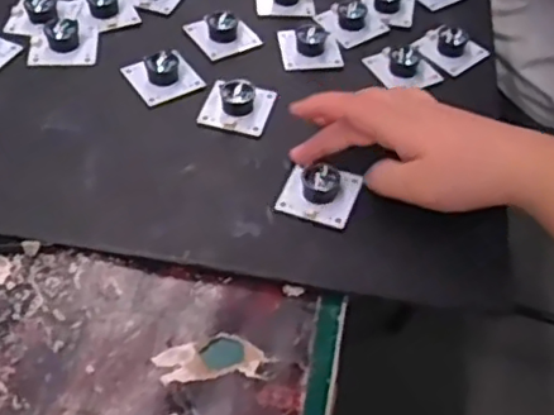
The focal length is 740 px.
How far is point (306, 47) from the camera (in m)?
0.52
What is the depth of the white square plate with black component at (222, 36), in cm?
53.4
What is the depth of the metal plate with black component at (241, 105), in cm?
48.0
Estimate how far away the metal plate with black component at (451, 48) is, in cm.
54.7
